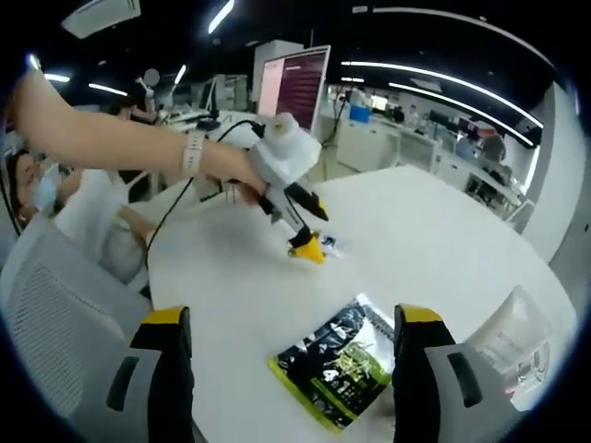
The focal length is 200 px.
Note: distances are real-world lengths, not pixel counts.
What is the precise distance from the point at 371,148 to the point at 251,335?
2.543 m

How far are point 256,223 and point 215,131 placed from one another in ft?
1.130

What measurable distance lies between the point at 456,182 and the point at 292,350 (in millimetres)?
2272

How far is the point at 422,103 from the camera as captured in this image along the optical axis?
10.437 ft

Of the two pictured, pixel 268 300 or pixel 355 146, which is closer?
pixel 268 300

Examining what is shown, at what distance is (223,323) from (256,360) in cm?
6.3

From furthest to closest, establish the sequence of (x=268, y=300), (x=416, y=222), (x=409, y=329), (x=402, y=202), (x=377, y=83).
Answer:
(x=377, y=83), (x=402, y=202), (x=416, y=222), (x=268, y=300), (x=409, y=329)

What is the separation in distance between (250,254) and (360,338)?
0.209 meters

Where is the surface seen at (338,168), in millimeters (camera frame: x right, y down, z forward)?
(655, -772, 2670)

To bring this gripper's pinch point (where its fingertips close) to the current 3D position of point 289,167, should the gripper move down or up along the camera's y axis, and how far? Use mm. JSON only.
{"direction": "up", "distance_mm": 118}

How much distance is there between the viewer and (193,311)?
8.46 inches

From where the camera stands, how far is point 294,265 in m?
0.299

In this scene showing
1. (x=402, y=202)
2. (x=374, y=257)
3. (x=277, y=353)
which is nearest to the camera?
(x=277, y=353)

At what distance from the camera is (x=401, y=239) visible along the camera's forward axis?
365 millimetres

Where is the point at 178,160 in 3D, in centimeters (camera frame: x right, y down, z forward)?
(-13.7, -7.5, 19.8)

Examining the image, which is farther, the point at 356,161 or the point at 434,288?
the point at 356,161

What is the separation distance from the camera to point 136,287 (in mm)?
225

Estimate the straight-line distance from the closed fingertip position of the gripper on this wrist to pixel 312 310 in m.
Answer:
0.124

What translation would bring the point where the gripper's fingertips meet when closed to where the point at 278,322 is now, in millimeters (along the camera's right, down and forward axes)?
(-29, 68, 91)

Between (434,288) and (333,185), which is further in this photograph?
(333,185)

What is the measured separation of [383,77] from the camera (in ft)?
11.057

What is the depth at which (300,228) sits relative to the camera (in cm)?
26.0

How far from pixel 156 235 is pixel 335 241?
0.352m

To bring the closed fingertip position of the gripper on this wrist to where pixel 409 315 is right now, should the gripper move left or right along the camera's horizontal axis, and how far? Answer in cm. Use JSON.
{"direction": "right", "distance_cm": 5.5}

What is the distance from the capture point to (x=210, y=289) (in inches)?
9.77

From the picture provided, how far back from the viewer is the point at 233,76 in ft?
11.219

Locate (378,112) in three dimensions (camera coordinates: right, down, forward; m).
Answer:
(2.125, -2.743, 3.967)
